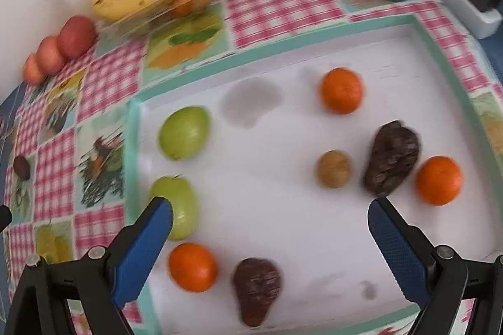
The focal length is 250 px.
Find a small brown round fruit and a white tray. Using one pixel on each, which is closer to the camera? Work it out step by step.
Small brown round fruit: at (332, 169), depth ≈ 16.0 cm
White tray: at (264, 204), depth ≈ 18.2 cm
Compare the depths: 16.0 < 18.2
Closer to the camera: small brown round fruit
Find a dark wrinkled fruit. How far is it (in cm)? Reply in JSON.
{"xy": [394, 152], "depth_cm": 14.8}
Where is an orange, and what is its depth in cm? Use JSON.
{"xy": [440, 178], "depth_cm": 13.6}
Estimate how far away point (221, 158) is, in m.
0.20
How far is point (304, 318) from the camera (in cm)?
14.2
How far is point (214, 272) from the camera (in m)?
0.15
